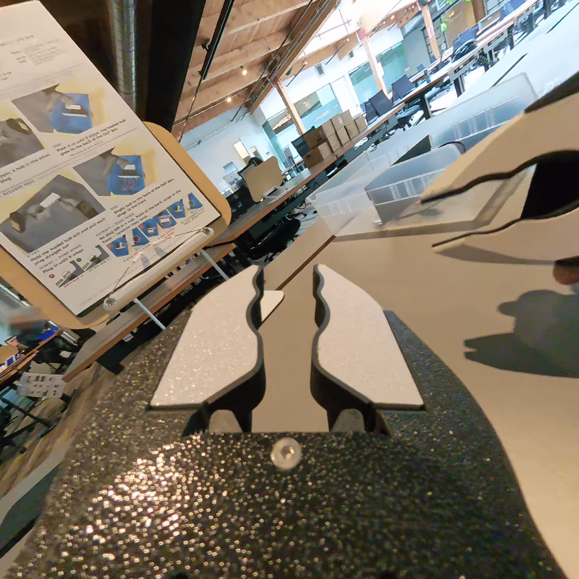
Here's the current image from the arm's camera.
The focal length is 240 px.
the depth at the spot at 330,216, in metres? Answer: 0.491 metres, roughly.
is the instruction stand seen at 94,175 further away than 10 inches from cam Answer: Yes
